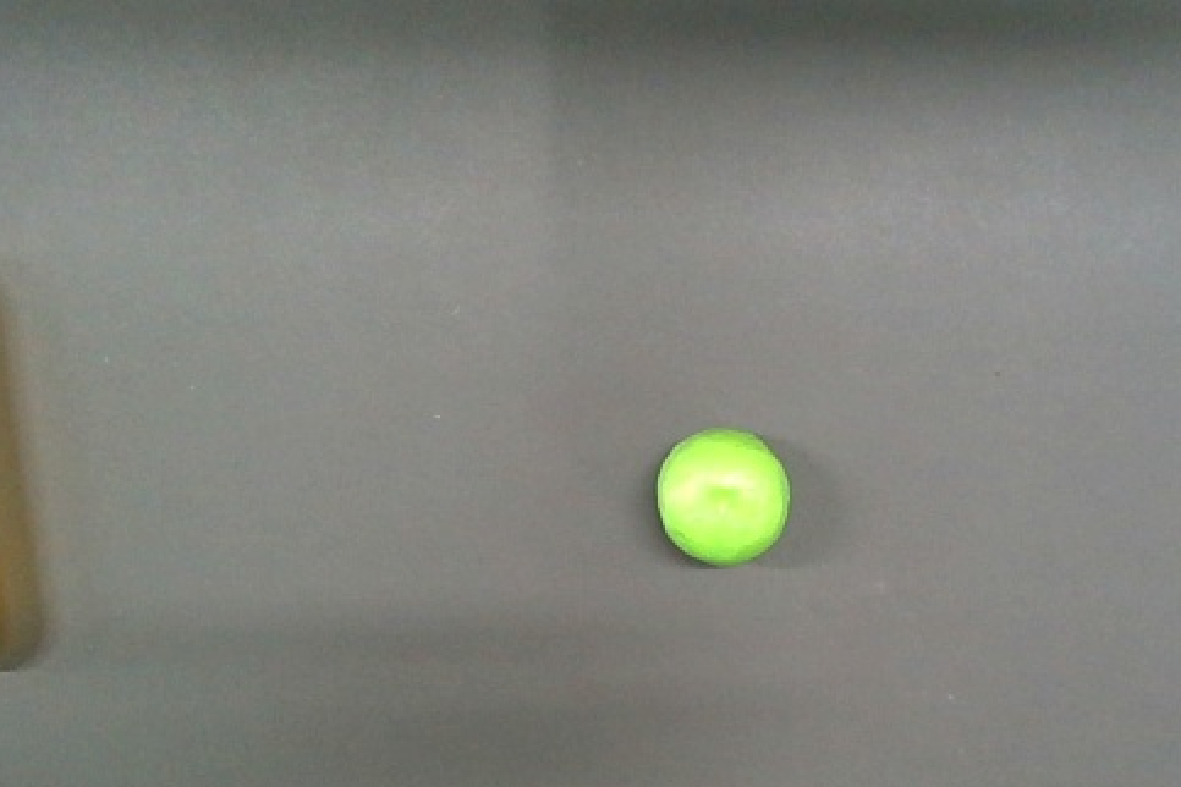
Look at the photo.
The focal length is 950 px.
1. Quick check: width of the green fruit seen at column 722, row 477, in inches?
2.9 inches
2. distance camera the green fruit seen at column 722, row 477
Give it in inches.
20.4 inches
